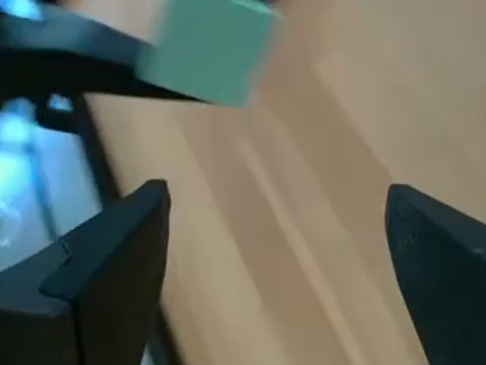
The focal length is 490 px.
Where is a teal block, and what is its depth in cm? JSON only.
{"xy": [203, 61], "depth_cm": 15.5}
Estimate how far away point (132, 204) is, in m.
0.090
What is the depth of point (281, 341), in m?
0.368
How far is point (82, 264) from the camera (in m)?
0.067
